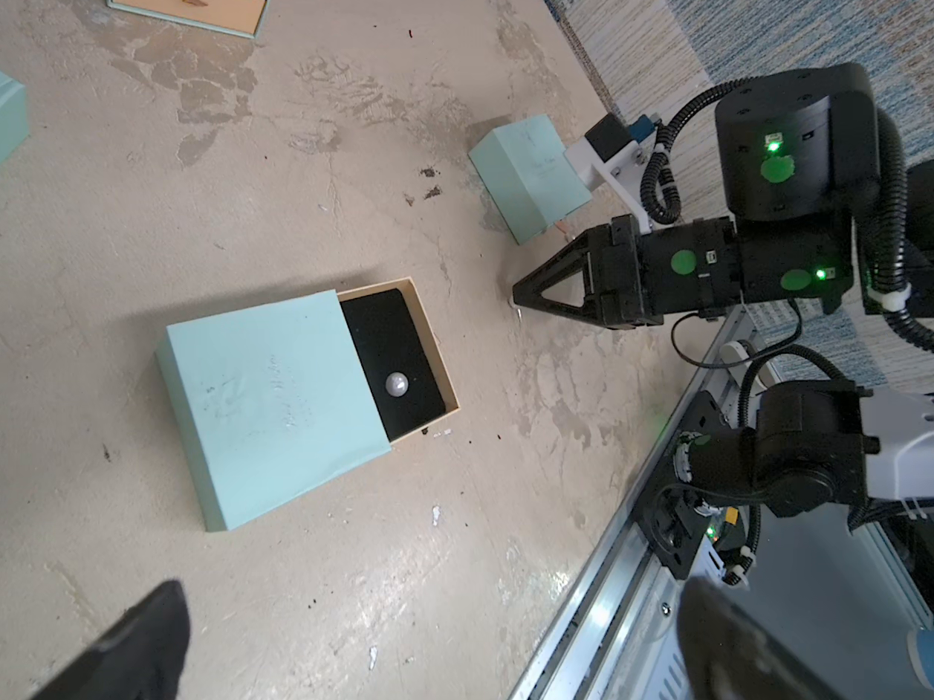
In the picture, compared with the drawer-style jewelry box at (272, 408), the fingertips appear lower.
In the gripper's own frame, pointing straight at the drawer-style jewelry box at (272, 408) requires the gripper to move down.
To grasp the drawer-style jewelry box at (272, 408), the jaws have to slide left.
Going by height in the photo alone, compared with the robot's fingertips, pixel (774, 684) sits lower.
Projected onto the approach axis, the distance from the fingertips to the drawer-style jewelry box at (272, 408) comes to 132 millimeters.
